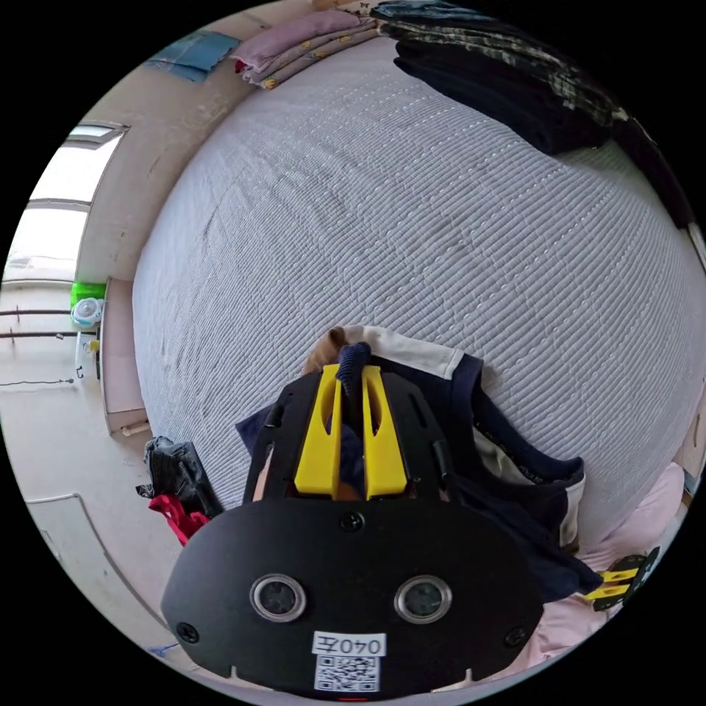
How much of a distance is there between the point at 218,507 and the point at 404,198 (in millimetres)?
805

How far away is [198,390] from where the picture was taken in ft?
1.425

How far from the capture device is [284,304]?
0.991 ft

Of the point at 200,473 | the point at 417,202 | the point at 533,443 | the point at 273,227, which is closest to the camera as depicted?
the point at 533,443

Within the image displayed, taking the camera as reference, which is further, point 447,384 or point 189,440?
point 189,440

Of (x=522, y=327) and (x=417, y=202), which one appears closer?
(x=522, y=327)

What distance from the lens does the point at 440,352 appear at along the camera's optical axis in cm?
19.9

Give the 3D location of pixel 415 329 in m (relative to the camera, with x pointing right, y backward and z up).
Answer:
(0.065, -0.226, 0.034)

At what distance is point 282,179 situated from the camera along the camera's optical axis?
12.16 inches

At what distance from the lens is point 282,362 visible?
304 mm

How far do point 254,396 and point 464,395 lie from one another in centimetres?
32.4

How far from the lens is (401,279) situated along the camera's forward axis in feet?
0.754

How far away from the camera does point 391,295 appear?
0.236m

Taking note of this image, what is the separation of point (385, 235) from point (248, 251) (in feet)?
0.914

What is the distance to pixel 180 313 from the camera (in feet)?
1.598

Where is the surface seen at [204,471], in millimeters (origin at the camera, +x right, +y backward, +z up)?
(-449, -451, -327)

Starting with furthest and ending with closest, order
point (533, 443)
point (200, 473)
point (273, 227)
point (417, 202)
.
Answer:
point (200, 473), point (273, 227), point (417, 202), point (533, 443)

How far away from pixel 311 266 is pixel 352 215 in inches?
3.79

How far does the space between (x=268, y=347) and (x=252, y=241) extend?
0.727 feet

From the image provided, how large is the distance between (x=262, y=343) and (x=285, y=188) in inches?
11.98

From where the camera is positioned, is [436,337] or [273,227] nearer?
[436,337]

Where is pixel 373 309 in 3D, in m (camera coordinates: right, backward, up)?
(0.019, -0.245, 0.059)

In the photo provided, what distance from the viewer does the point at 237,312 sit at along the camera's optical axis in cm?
35.5
